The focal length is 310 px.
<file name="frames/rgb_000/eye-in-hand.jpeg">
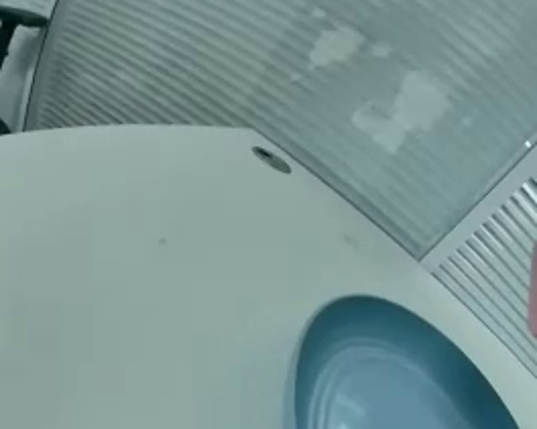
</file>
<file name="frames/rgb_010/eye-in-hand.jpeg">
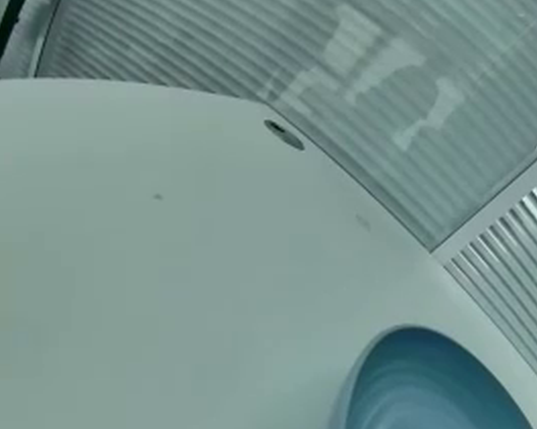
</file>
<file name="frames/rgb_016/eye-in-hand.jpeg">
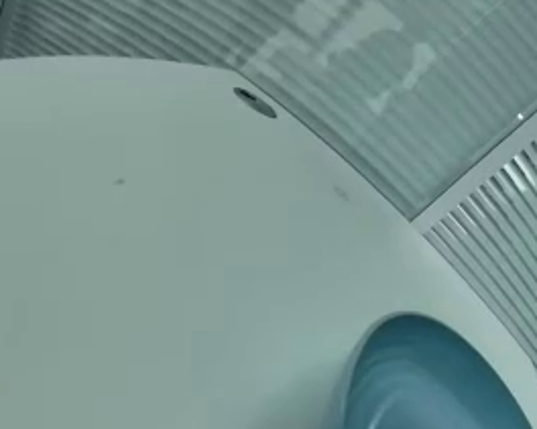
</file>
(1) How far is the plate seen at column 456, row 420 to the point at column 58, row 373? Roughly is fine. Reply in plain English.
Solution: About 22 cm apart.
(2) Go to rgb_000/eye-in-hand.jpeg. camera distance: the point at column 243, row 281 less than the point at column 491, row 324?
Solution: Yes
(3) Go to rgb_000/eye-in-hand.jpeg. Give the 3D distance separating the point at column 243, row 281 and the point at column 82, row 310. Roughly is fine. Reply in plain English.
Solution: About 11 cm apart.
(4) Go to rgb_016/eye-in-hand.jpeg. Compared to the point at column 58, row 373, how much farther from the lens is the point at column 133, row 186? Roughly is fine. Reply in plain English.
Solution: Just about 9 cm.
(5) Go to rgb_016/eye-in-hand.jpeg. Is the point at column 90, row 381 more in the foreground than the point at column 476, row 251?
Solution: Yes
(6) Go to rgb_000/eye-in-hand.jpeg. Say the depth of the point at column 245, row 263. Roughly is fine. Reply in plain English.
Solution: About 23 cm from the camera.
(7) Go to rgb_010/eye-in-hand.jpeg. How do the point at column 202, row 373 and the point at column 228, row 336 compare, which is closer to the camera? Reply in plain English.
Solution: That's the point at column 202, row 373.
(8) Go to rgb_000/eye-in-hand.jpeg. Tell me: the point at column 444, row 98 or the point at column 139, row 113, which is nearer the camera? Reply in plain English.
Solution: That's the point at column 444, row 98.
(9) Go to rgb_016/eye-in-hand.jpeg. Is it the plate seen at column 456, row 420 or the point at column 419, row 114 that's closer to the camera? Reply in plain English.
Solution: The plate seen at column 456, row 420 sits closer.
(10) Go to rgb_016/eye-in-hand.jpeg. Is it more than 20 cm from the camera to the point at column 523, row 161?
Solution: Yes
